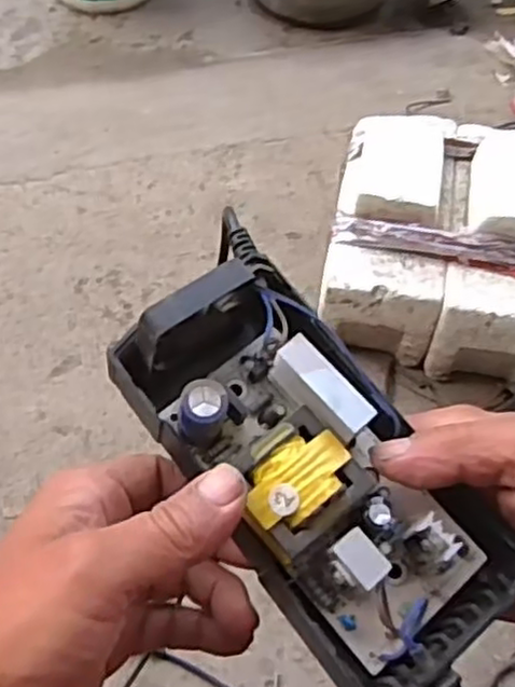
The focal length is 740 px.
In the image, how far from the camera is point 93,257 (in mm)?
960

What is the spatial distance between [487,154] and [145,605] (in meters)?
0.717

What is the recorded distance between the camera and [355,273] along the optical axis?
0.798 m

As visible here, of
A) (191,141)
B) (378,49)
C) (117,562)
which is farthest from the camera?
(378,49)

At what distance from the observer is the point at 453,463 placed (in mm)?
281

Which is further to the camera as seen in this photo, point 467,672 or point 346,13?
point 346,13

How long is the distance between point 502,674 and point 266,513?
0.538 meters

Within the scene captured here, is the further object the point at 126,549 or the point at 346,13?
the point at 346,13

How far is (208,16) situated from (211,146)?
39.1cm

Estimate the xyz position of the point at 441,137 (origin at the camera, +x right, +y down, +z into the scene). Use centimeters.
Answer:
(21.1, -23.8, 86.8)

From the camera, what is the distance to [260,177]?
1063 millimetres

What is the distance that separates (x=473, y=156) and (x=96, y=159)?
0.532 m

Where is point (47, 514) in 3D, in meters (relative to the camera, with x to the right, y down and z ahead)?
(-0.071, 0.058, 0.250)

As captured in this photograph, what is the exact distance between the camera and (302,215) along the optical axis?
3.363ft

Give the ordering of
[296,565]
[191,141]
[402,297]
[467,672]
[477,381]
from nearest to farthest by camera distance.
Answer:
[296,565]
[467,672]
[402,297]
[477,381]
[191,141]

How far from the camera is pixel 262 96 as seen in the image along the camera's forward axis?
45.45 inches

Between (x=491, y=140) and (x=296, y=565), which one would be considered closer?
(x=296, y=565)

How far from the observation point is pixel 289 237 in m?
1.009

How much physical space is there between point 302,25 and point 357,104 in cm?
29.0

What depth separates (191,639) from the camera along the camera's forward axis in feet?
1.008

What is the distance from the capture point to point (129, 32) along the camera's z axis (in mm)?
1309

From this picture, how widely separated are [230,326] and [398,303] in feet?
1.610

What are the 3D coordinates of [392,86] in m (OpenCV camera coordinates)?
(0.212, -0.406, 1.181)
